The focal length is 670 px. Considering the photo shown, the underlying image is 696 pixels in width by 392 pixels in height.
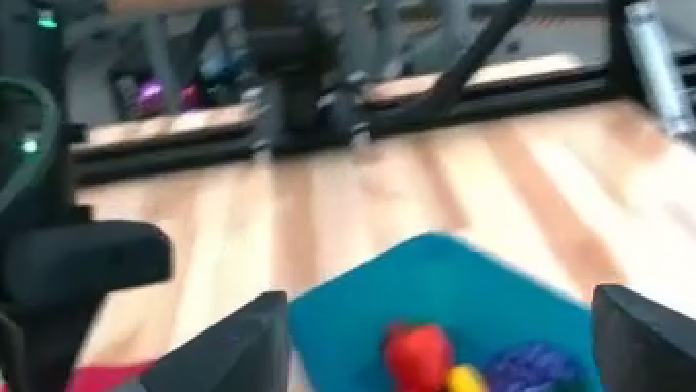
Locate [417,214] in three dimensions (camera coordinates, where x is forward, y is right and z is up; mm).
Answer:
(598, 63, -17)

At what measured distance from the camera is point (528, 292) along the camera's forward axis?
380 mm

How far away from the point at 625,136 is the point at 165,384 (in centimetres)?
68.8

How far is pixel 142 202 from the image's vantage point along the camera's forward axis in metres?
0.697

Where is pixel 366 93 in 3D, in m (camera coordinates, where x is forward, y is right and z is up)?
(0.864, 0.025, 0.133)

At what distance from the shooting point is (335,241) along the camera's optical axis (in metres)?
0.578

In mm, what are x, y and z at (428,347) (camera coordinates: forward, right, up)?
(386, 47, -89)

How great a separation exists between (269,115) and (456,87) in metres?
0.220

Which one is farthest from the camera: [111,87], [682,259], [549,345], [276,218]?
[111,87]

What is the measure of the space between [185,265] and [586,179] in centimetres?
37.1

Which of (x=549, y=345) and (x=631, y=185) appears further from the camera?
(x=631, y=185)

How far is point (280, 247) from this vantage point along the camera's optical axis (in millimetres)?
581

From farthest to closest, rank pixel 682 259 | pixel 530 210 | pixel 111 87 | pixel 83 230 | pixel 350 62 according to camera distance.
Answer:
1. pixel 111 87
2. pixel 350 62
3. pixel 530 210
4. pixel 682 259
5. pixel 83 230

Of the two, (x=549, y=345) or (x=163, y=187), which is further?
(x=163, y=187)

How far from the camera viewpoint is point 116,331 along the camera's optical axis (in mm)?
507

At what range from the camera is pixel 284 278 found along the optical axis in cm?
53.7

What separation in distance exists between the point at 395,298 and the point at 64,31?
0.810 ft

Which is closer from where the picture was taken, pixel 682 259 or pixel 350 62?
pixel 682 259

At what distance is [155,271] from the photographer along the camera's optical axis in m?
0.294

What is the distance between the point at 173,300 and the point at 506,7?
1.567 feet

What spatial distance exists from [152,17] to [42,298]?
1893 mm

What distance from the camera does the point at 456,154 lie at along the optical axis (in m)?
0.697

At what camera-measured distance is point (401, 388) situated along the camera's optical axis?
1.287 feet
